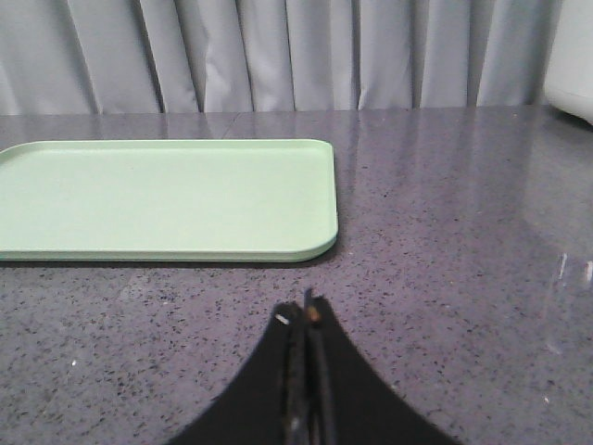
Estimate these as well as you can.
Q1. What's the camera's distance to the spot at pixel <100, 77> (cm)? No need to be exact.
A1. 73 centimeters.

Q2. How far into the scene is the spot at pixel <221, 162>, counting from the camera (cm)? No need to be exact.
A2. Roughly 50 centimeters from the viewpoint.

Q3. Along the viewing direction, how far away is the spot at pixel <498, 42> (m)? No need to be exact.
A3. Somewhere near 0.67 meters.

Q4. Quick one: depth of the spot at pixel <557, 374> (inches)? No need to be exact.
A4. Estimated at 8 inches.

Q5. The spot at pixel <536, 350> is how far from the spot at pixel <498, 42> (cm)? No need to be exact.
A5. roughly 58 centimeters

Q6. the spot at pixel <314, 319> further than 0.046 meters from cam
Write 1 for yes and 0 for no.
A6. 1

